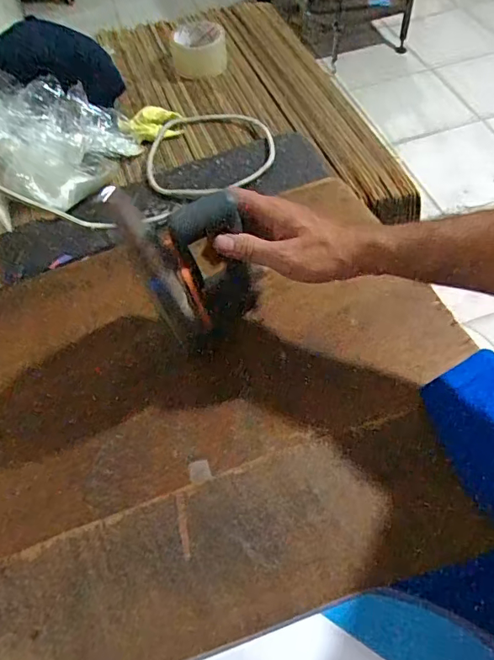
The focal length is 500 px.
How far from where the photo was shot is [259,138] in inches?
27.89

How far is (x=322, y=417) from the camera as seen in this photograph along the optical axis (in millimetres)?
492

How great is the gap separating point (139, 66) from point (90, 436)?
2.163ft

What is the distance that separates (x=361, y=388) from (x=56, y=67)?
61.0cm

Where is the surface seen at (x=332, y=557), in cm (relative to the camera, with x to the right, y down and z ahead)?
(7.3, 19.2, 42.2)

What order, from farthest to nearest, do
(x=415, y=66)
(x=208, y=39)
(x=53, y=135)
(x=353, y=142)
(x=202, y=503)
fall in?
(x=415, y=66), (x=208, y=39), (x=353, y=142), (x=53, y=135), (x=202, y=503)

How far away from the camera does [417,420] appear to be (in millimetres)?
478

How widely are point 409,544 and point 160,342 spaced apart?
1.006 ft

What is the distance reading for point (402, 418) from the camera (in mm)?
481

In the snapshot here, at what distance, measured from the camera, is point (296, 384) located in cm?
51.3

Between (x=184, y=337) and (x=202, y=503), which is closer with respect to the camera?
(x=202, y=503)

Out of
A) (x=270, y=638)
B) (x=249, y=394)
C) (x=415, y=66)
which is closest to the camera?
(x=270, y=638)

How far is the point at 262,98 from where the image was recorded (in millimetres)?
785

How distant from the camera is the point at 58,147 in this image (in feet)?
2.020

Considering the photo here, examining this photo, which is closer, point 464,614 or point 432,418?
point 464,614

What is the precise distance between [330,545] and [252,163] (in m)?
0.479

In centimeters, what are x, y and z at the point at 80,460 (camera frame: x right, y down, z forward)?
(-16.1, 12.6, 48.5)

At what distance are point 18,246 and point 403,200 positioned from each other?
1.661ft

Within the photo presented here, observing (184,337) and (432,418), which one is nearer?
(432,418)

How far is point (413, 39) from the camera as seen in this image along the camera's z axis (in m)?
2.380

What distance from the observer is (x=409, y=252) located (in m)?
0.398

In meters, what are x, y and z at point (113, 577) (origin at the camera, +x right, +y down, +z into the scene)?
(-0.113, 0.209, 0.427)

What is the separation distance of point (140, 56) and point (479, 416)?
798 mm
